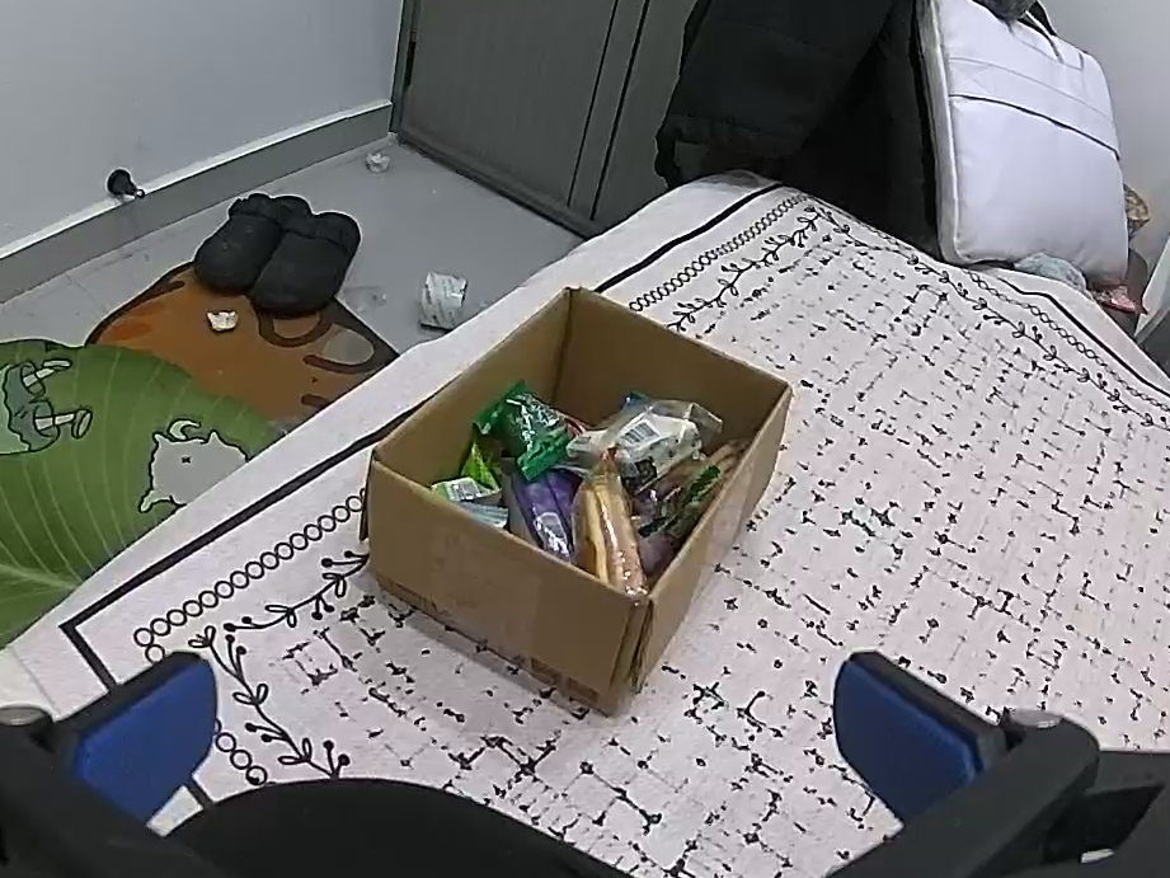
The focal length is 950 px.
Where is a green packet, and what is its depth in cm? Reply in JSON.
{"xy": [513, 421], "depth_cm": 53.7}
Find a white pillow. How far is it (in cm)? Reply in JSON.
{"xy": [1029, 174], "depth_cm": 85.4}
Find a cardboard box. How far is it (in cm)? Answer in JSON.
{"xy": [591, 639], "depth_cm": 42.9}
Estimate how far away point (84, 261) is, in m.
1.396
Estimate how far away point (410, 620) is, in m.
0.501
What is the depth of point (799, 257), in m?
0.824
